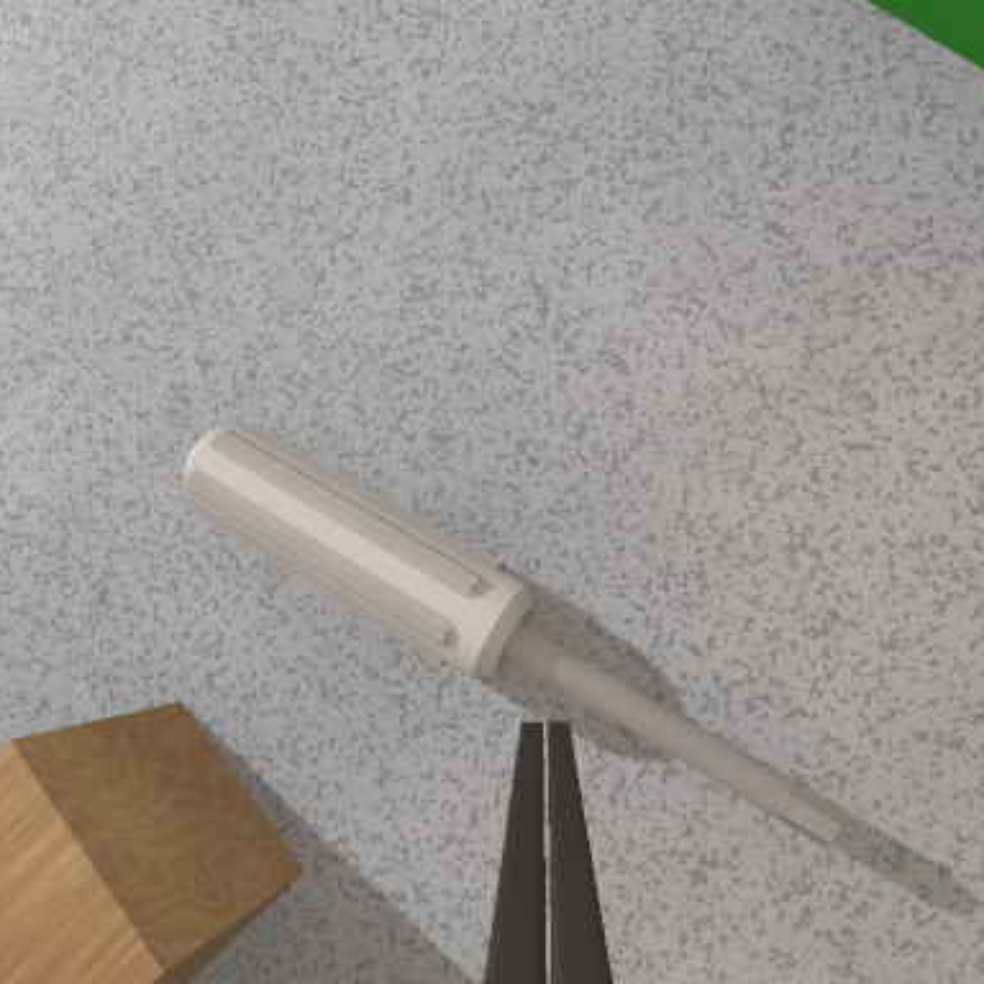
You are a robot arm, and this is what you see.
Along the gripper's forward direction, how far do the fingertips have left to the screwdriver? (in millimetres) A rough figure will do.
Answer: 36
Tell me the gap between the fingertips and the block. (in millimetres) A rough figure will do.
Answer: 83
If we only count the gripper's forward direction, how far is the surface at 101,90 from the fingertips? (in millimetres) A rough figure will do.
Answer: 154
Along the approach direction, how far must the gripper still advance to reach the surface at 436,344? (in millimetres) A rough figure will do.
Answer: 90
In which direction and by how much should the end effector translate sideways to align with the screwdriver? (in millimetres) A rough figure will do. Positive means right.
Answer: -19
